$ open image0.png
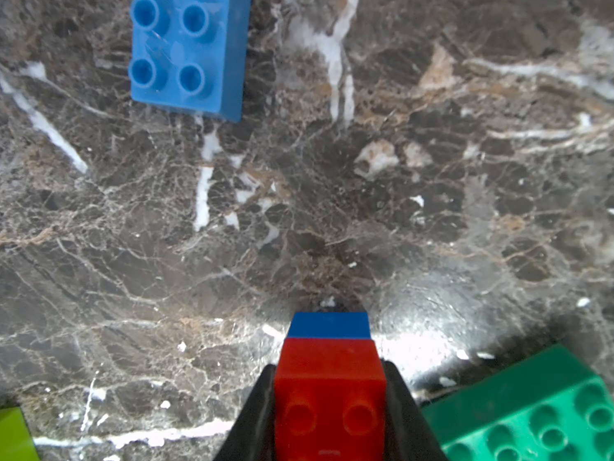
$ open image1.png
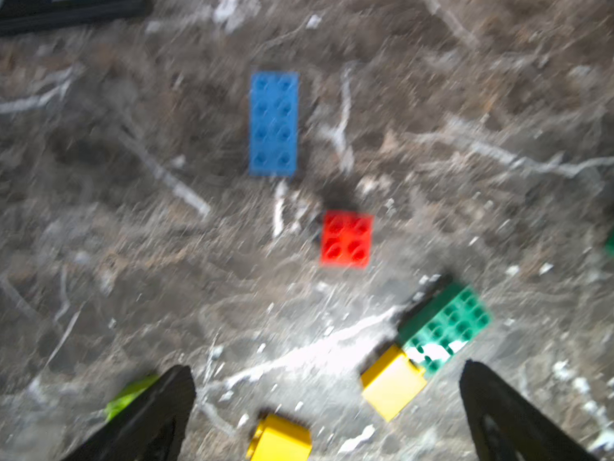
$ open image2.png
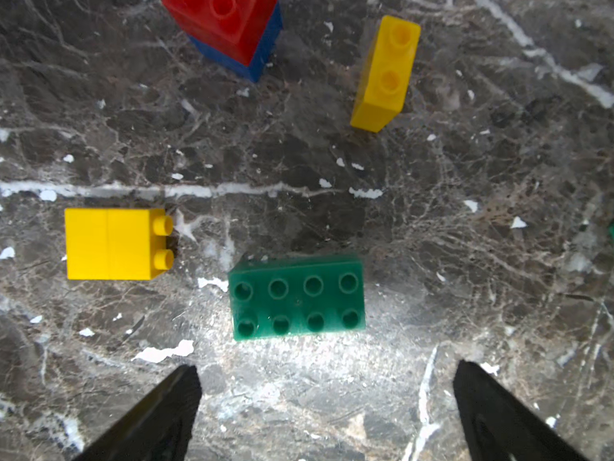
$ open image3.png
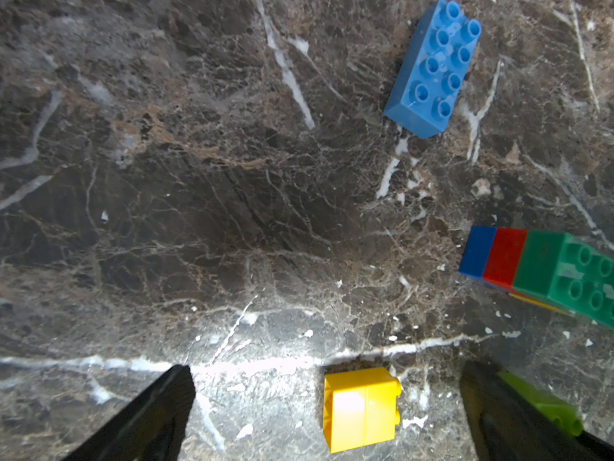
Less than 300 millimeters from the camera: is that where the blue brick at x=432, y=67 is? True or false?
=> true
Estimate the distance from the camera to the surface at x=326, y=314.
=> 162 millimeters
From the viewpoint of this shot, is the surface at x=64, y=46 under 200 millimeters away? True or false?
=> true
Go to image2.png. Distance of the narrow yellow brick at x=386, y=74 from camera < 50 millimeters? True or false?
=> false
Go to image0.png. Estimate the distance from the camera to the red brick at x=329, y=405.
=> 79 millimeters
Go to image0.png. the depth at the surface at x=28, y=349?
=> 147 millimeters
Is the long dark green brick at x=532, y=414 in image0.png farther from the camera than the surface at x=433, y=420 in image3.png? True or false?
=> false
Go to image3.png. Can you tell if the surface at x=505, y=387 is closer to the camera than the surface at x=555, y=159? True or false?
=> true
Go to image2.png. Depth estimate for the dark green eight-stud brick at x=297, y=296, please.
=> 129 millimeters
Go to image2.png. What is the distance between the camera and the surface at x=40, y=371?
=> 161 millimeters
